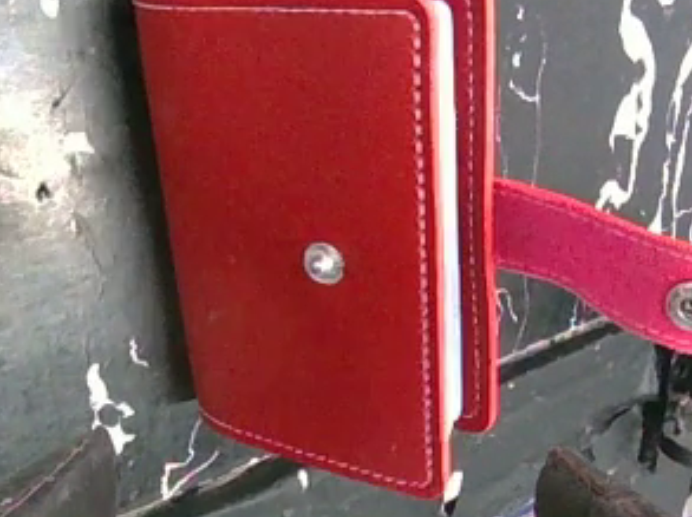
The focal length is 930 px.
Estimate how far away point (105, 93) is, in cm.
20.0
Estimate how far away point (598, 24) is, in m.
0.304
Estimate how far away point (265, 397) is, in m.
0.218
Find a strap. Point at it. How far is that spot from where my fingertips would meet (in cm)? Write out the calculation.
Where the fingertips would meet: at (321, 464), depth ≈ 14.9 cm
Strap: at (619, 267), depth ≈ 17.2 cm
Ahead = object depth − fingertip depth = 17.2 − 14.9 = 2.3 cm
Right of the fingertips ≈ 5.5 cm
Down from the fingertips ≈ -3.3 cm
Distance = √(ahead² + right² + down²) = √(2.3² + 5.5² + (-3.3)²) = 6.8 cm
